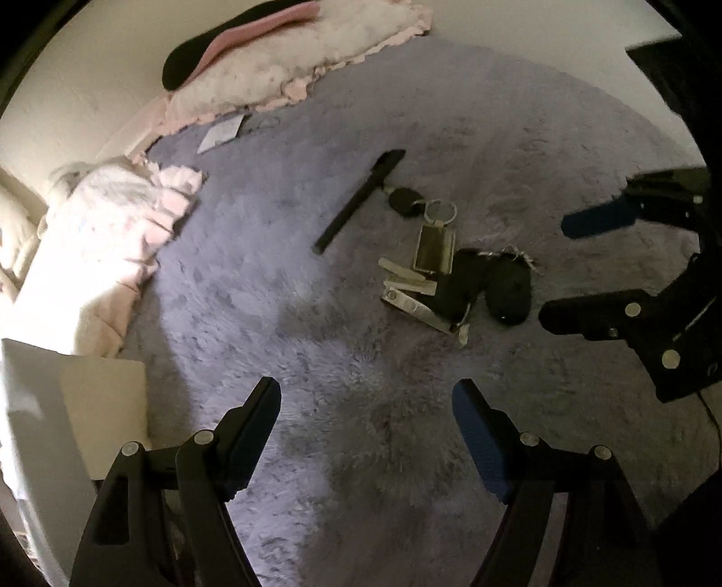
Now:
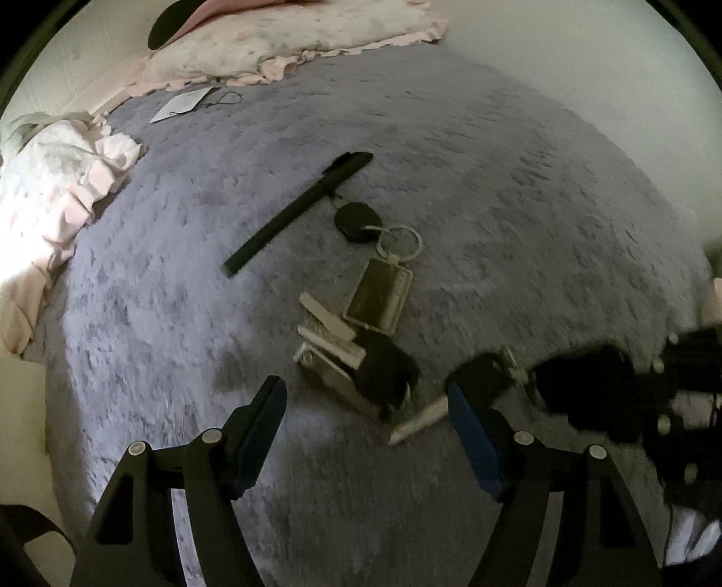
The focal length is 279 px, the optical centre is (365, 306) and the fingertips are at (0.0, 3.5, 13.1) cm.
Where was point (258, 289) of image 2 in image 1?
[344, 259]
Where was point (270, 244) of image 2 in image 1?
[344, 226]
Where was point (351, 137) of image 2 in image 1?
[384, 139]
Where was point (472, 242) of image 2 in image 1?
[494, 202]
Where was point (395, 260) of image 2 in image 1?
[441, 223]
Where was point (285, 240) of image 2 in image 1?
[355, 222]
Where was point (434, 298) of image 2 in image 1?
[473, 247]
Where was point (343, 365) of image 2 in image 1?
[422, 297]
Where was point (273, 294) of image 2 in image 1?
[356, 260]
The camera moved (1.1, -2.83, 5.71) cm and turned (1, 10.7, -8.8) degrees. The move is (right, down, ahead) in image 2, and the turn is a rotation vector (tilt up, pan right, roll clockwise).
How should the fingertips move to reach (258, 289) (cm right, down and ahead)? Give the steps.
Match in image 1: (344, 259)
Lens distortion: too large to triangulate
Depth ~ 15.0 cm
Right of the camera ~ -6.0 cm
Down from the camera ~ -1.0 cm
From the fingertips = (right, down, depth) - fingertips = (-6.0, -1.0, 15.0) - (0.0, 3.5, 13.1) = (-6.0, -4.5, 1.9) cm
Would the fingertips close on that exact spot? no
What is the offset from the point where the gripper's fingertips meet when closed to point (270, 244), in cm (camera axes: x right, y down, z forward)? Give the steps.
Match in image 1: (344, 226)
Lens distortion: too large to triangulate
Depth ~ 16.2 cm
Right of the camera ~ -5.9 cm
Down from the camera ~ -3.9 cm
From the fingertips = (right, down, depth) - fingertips = (-5.9, -3.9, 16.2) - (0.0, 3.5, 13.1) = (-5.9, -7.4, 3.1) cm
Would the fingertips close on that exact spot? no
